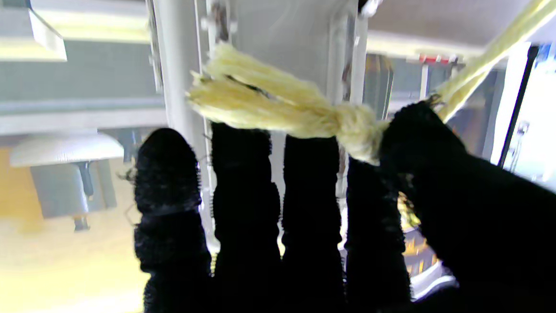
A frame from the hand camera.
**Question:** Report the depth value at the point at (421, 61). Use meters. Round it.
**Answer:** 0.64

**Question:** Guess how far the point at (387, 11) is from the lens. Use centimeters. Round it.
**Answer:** 35

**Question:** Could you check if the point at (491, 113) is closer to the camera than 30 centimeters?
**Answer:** no

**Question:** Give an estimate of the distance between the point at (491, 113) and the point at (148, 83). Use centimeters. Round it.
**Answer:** 92

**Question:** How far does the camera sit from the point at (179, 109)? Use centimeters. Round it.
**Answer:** 21

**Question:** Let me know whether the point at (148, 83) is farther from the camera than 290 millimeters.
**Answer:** yes

